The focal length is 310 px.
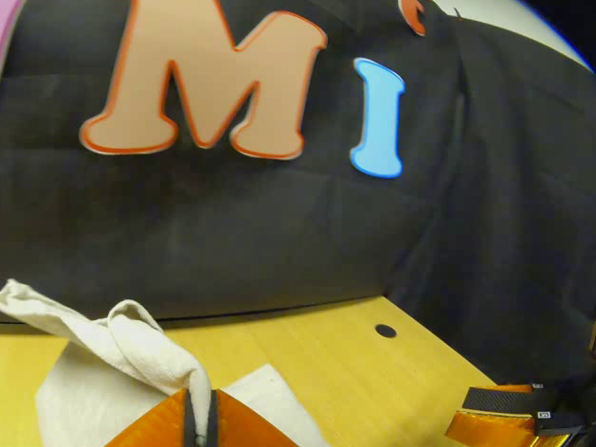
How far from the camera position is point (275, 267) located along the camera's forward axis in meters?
0.498

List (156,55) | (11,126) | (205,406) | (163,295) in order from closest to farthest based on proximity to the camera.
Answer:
(205,406) → (11,126) → (156,55) → (163,295)

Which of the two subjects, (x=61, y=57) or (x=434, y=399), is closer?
(x=61, y=57)

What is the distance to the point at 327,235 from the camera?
55.0cm

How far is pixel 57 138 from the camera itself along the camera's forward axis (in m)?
0.235

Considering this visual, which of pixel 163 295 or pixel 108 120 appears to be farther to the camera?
pixel 163 295

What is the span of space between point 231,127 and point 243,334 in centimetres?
37.5

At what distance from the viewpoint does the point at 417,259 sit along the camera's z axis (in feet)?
2.600

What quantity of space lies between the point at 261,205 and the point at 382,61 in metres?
0.393

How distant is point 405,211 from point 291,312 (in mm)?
366

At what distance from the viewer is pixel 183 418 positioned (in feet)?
0.293

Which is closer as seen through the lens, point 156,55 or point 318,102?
point 156,55

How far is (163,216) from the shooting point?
351 millimetres

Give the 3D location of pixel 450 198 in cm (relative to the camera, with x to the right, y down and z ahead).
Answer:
(42.8, -8.9, 76.3)

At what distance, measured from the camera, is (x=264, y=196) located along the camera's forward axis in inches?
17.24

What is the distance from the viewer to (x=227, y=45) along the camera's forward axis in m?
0.313

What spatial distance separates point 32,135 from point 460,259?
886 millimetres

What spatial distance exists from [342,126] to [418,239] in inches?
16.98

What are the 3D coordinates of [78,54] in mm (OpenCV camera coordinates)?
(-202, -218, 210)

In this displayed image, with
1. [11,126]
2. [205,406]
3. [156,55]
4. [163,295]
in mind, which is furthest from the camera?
[163,295]

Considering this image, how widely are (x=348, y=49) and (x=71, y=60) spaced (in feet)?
1.326

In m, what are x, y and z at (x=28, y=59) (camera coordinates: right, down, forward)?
(-0.244, -0.215, 0.174)

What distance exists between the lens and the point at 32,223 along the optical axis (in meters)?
0.246
